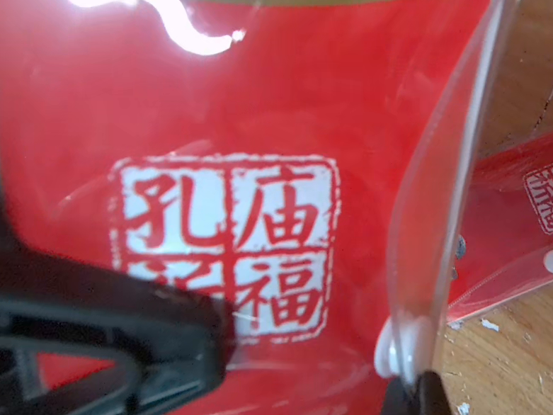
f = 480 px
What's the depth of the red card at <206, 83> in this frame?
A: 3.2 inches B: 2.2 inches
A: 3.2 inches

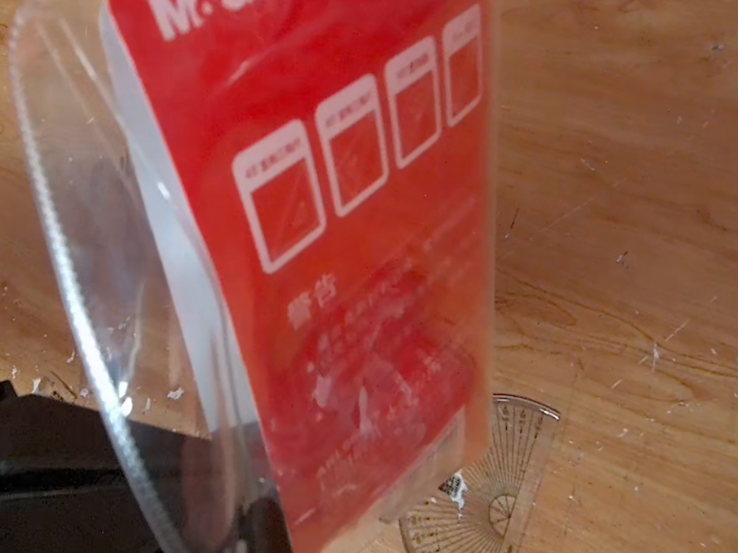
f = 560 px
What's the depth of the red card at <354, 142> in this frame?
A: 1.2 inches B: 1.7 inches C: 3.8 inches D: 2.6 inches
C: 3.8 inches

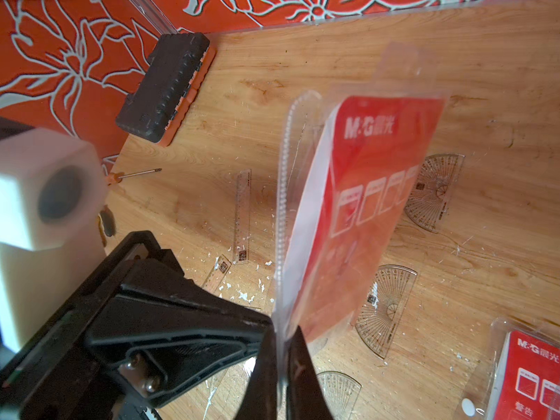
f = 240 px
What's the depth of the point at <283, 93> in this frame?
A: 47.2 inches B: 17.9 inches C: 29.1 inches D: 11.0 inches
B: 17.9 inches

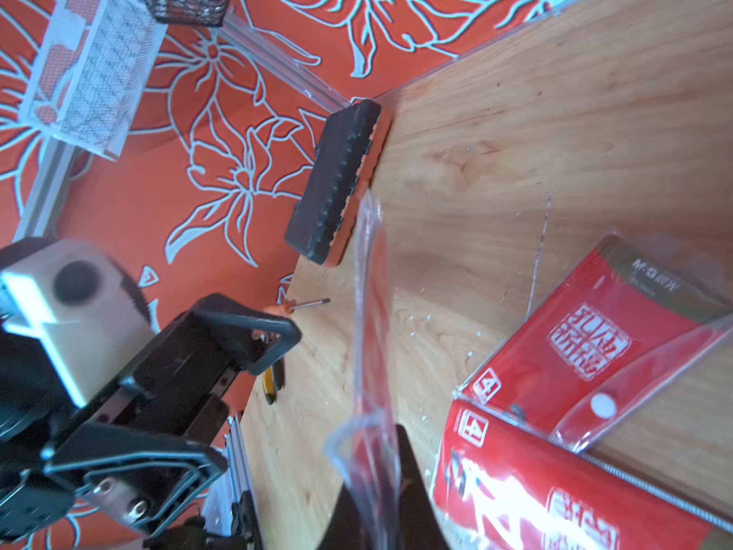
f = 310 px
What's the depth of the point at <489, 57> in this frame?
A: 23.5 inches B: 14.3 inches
B: 14.3 inches

